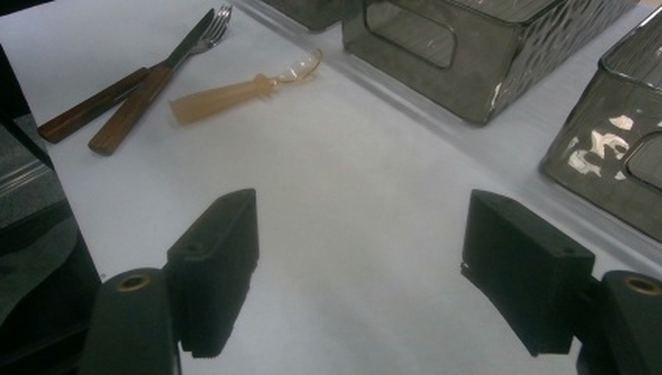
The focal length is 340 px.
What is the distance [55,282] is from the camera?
0.25 meters

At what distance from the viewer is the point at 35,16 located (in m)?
0.39

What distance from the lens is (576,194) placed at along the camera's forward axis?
20.2cm

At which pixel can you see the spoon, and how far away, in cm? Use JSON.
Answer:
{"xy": [242, 89], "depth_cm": 27.1}

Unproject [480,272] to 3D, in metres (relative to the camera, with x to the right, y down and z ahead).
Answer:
(0.042, 0.024, 0.094)

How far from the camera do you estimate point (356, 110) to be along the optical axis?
0.860ft

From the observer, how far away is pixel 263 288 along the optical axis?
183 mm

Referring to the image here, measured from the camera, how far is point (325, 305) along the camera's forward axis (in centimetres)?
17.5

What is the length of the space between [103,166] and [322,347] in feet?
0.66

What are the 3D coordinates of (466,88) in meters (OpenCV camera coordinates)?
(0.091, -0.067, 0.227)

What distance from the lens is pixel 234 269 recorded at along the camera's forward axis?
0.258ft

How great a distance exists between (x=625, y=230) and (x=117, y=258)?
0.954 ft

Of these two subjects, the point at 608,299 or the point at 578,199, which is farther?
the point at 578,199

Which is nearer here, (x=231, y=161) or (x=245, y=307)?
(x=245, y=307)

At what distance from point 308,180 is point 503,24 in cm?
14.4

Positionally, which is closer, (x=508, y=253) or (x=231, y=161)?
(x=508, y=253)

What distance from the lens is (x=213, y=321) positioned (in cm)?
6.8

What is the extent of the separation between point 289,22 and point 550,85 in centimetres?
24.6
